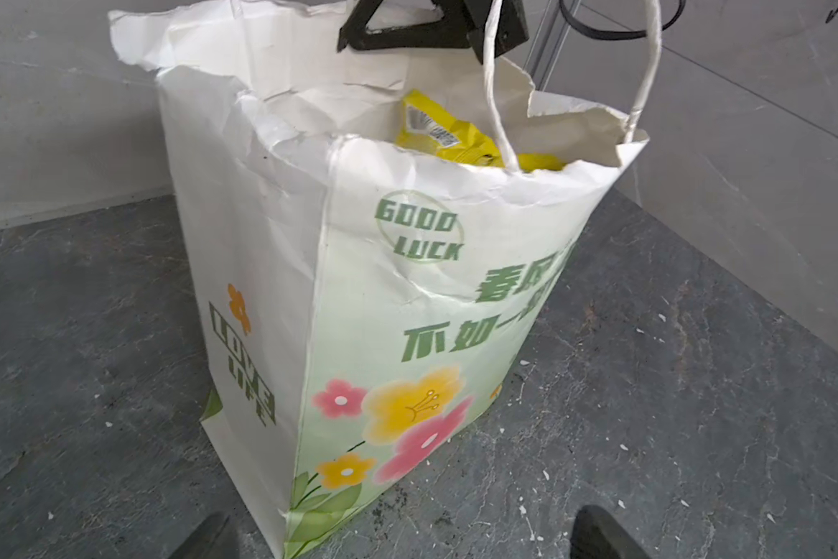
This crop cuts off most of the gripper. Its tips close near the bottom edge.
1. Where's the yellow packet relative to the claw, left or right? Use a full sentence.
Relative to my fingers, the yellow packet is on my right.
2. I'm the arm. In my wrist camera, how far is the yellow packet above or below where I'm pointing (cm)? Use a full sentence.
To line the gripper up with the yellow packet in its own frame, it must move 2.5 cm up.
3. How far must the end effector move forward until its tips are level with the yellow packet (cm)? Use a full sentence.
Measured along the approach axis, the fingertips are short of the yellow packet by 23.3 cm.
